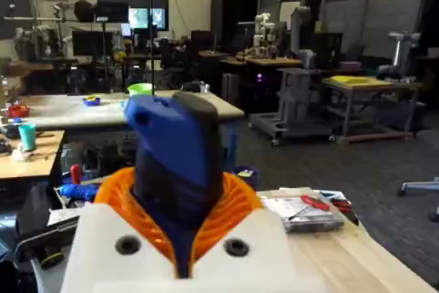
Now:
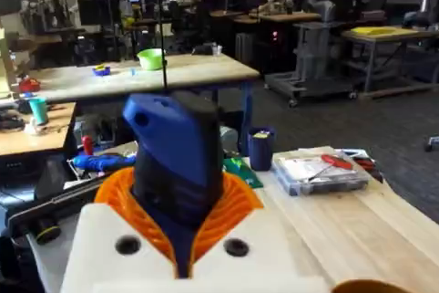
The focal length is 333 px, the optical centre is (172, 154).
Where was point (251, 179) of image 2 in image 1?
hidden
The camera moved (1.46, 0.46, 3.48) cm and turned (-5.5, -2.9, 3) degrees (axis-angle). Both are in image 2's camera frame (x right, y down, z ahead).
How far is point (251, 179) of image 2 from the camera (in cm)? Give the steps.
Same point in image 1: hidden, so can't triangulate
Depth ≈ 80.9 cm
